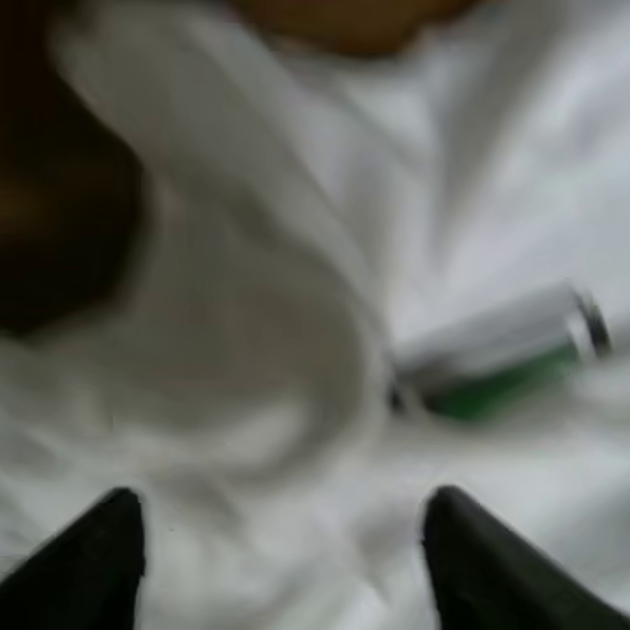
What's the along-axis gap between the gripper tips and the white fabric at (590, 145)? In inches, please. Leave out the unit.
4.7
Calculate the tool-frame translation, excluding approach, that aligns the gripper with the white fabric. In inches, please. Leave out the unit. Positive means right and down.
(3.9, -1.6)
